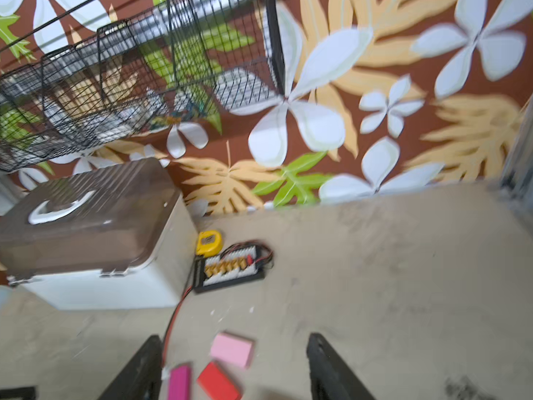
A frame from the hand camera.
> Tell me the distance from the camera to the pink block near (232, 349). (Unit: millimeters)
361 mm
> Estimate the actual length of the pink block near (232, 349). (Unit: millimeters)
62 mm
